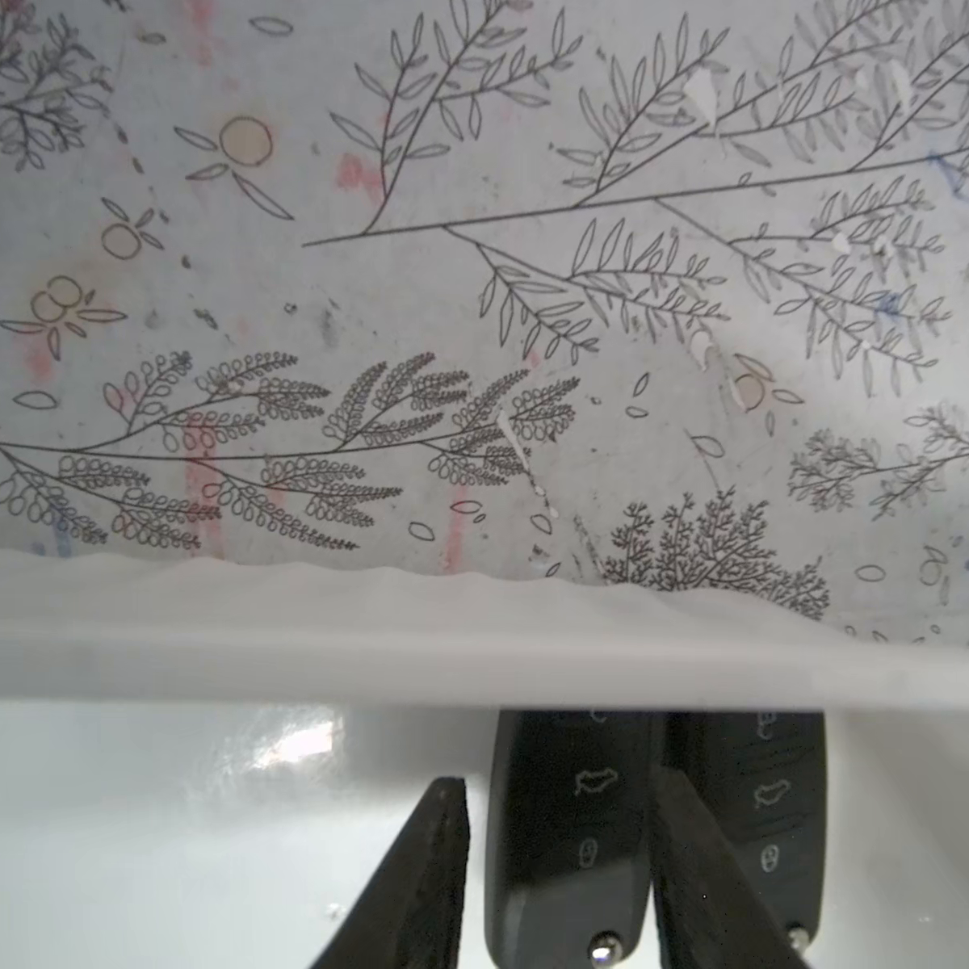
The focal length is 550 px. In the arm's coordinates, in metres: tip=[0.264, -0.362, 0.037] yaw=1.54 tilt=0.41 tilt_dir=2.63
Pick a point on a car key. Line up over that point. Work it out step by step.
Car key: at (567, 832)
Going straight down, the gripper lands at: (547, 788)
Offset right in the picture: about 0.003 m
Offset up in the picture: about -0.009 m
Picture right, in the arm's axes = (cos(yaw), sin(yaw)) = (cos(1.54), sin(1.54)) = (0.031, 1.000)
Picture up, in the arm's axes = (-sin(yaw), cos(yaw)) = (-1.000, 0.031)
Move = offset right * picture right + offset up * picture up = 0.003 * (0.031, 1.000) + (-0.009) * (-1.000, 0.031) = (0.009, 0.003) m
Goal = tip + move = (0.264, -0.362) + (0.009, 0.003) = (0.273, -0.359) m
Length of the move = sqrt(0.009^2 + 0.003^2) = 0.009 m
Lined up to begin with (within 0.02 m)? 0.009 < 0.02, so yes
